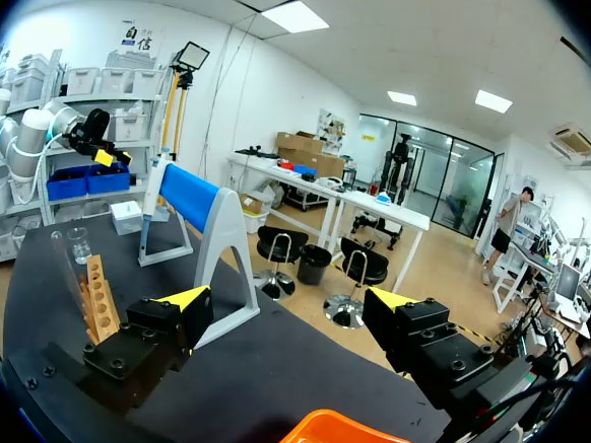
[request] What depth would a depth sensor at the camera report for the point at (x=321, y=185), in m? A rough figure will do. Answer in a sentence.
[reply] Relative to the camera, the point at (x=321, y=185) sits at a depth of 1.9 meters.
[request] What depth would a depth sensor at the camera report for the point at (x=198, y=153), in m? A rough figure will do. Answer in a sentence.
[reply] Relative to the camera, the point at (x=198, y=153) sits at a depth of 2.4 meters.
[request] What depth would a depth sensor at the camera report for the point at (x=235, y=68), in m? A rough figure will do. Answer in a sentence.
[reply] Relative to the camera, the point at (x=235, y=68) sits at a depth of 2.3 meters.
[request] What depth would a depth sensor at the camera report for the point at (x=155, y=198), in m? A rough figure will do. Answer in a sentence.
[reply] Relative to the camera, the point at (x=155, y=198) sits at a depth of 0.4 meters.
[request] What depth would a depth sensor at the camera report for the point at (x=263, y=83), in m? A rough figure will do. Answer in a sentence.
[reply] Relative to the camera, the point at (x=263, y=83) sits at a depth of 2.7 meters.
[request] What depth would a depth sensor at the camera report for the point at (x=409, y=223), in m? A rough figure will do. Answer in a sentence.
[reply] Relative to the camera, the point at (x=409, y=223) sits at a depth of 1.4 meters.
[request] how far between the point at (x=235, y=68) and the point at (x=321, y=185)
Answer in m. A rough figure will do. Answer in a sentence.
[reply] From the point at (x=235, y=68) to the point at (x=321, y=185) it is 2.1 meters.
[request] The point at (x=198, y=153) to the point at (x=141, y=190), how far, in m? A rough figure will do. Answer in a sentence.
[reply] The direct distance between the point at (x=198, y=153) and the point at (x=141, y=190) works out to 1.1 meters.
